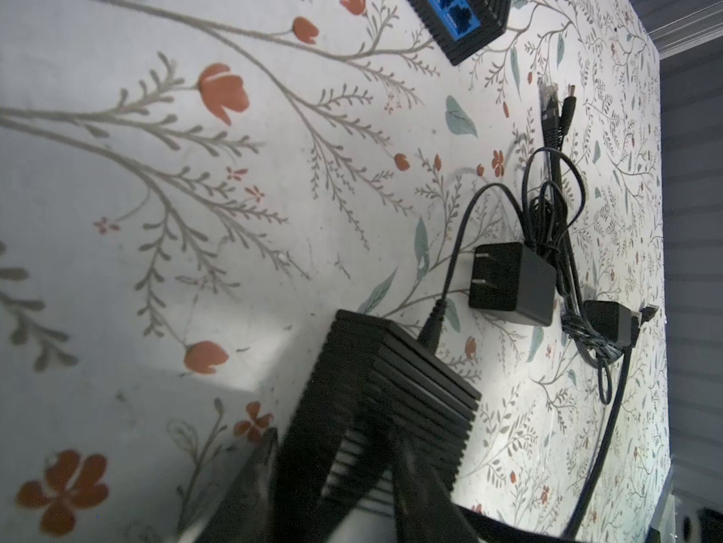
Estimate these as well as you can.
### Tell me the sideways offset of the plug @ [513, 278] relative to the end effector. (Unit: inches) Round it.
Estimate: 4 inches right.

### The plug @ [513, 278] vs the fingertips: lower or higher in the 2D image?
The plug @ [513, 278] is higher in the 2D image.

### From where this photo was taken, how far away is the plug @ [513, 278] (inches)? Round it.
Around 6 inches.

